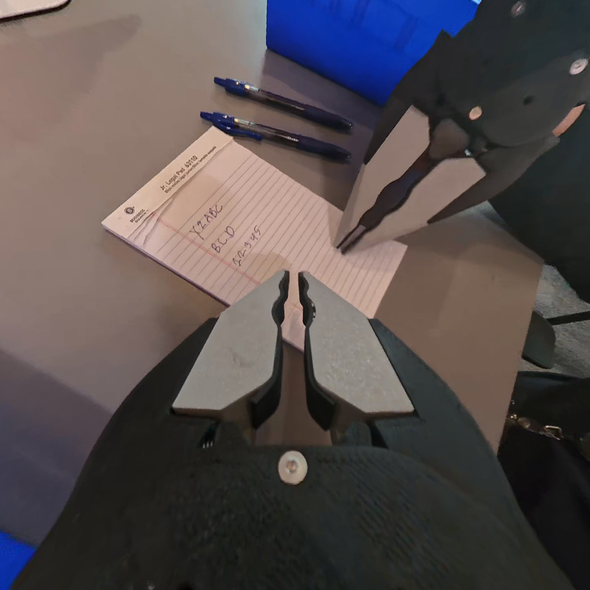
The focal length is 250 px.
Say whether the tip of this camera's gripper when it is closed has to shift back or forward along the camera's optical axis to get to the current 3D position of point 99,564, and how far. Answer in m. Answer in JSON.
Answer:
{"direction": "back", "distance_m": 0.114}

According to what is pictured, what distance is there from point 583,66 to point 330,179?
158 mm

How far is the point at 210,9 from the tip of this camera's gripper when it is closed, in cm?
33.6

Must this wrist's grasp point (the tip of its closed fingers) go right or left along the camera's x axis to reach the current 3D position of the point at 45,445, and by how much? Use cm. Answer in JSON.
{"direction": "left", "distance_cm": 13.4}

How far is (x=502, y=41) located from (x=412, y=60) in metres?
0.152

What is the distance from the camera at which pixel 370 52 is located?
247mm

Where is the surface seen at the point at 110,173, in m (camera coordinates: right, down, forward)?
(-0.140, -0.093, 0.189)

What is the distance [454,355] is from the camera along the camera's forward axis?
21.0 centimetres

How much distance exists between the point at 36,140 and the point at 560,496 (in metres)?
0.508

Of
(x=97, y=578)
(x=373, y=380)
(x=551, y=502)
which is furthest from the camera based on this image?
(x=551, y=502)

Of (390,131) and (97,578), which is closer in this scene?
(97,578)

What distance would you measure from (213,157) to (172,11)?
0.193m

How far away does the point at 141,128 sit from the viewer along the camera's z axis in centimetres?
20.7

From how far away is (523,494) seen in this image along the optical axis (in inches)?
8.91

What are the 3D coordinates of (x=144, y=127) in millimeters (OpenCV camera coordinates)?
(-126, -140, 208)

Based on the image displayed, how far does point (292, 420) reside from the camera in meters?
0.165

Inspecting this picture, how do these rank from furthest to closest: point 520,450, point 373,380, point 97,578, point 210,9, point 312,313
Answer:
1. point 210,9
2. point 520,450
3. point 312,313
4. point 373,380
5. point 97,578

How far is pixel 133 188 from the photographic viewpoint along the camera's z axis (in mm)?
190

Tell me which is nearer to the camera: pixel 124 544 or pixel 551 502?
pixel 124 544

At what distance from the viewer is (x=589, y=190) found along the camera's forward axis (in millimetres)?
225

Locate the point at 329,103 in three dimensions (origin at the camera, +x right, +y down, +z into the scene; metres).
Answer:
(0.038, -0.211, 0.272)

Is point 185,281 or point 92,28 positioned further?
point 92,28

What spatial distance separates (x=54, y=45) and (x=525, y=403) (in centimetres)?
57.1

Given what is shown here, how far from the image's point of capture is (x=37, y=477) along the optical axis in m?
0.128

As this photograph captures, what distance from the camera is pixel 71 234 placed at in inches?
6.63

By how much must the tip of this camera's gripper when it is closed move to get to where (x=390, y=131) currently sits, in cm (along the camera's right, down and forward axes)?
(6.1, -9.0, 0.6)

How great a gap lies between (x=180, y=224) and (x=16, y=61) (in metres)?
0.191
